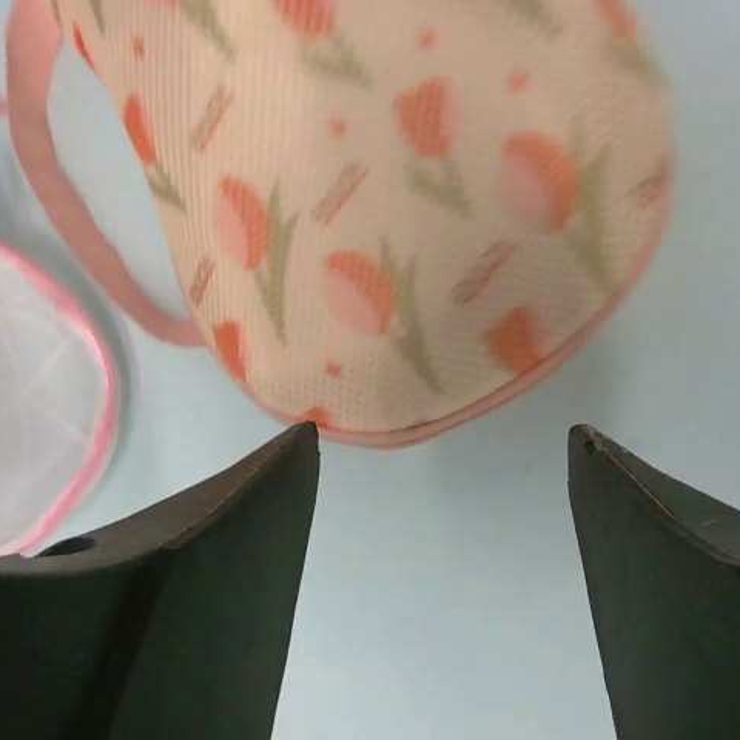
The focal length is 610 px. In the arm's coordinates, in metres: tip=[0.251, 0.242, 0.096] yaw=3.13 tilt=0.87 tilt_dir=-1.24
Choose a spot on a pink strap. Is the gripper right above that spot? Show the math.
Pink strap: pixel (33, 34)
Where the gripper would land: (526, 400)
Error right in the image ≈ -0.229 m
Error up in the image ≈ 0.165 m
Image right, in the arm's axes = (cos(yaw), sin(yaw)) = (cos(3.13), sin(3.13)) = (-1.000, 0.012)
Image up, in the arm's axes = (-sin(yaw), cos(yaw)) = (-0.012, -1.000)
Move = error right · image right + error up · image up = -0.229 · (-1.000, 0.012) + 0.165 · (-0.012, -1.000) = (0.227, -0.168) m
New position = tip + move = (0.251, 0.242) + (0.227, -0.168) = (0.478, 0.074) m
Length of the move = √(0.227² + (-0.168)²) = 0.282 m
Lined up (within 0.02 m)? 0.282 ≥ 0.02, so no
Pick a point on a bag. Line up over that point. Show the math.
Bag: pixel (410, 193)
Where the gripper would land: (526, 400)
Error right in the image ≈ -0.025 m
Error up in the image ≈ 0.070 m
Image right, in the arm's axes = (cos(yaw), sin(yaw)) = (cos(3.13), sin(3.13)) = (-1.000, 0.012)
Image up, in the arm's axes = (-sin(yaw), cos(yaw)) = (-0.012, -1.000)
Move = error right · image right + error up · image up = -0.025 · (-1.000, 0.012) + 0.070 · (-0.012, -1.000) = (0.024, -0.070) m
New position = tip + move = (0.251, 0.242) + (0.024, -0.070) = (0.275, 0.172) m
Length of the move = √(0.024² + (-0.070)²) = 0.074 m
Already lined up (within 0.02 m)? 0.074 ≥ 0.02, so no
